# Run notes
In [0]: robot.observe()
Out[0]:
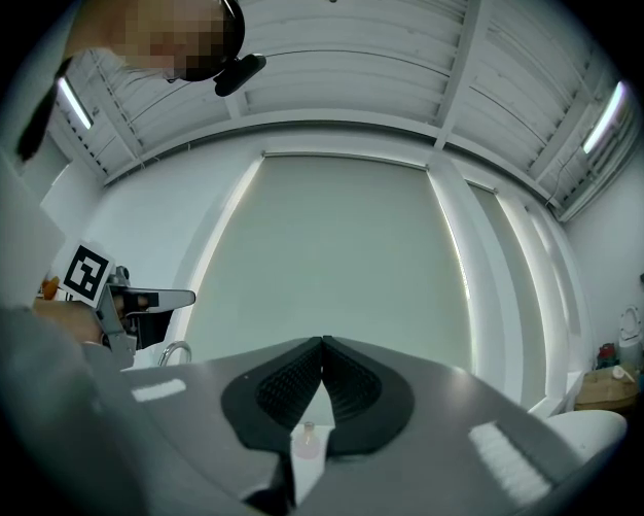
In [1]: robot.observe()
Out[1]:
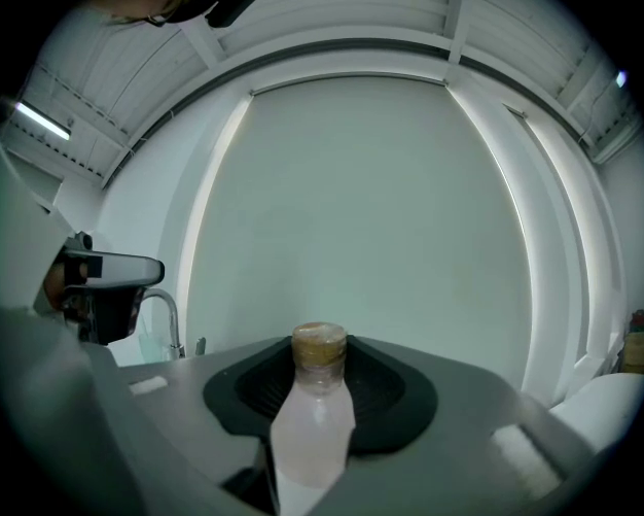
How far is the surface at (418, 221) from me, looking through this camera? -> Around 19.2 inches.
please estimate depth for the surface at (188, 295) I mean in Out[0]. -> Around 8.1 inches.
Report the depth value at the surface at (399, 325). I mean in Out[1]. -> Around 16.9 inches.
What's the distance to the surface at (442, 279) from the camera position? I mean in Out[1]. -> Around 17.3 inches.
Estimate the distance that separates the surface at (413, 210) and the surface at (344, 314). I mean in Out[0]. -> Around 34.4 inches.
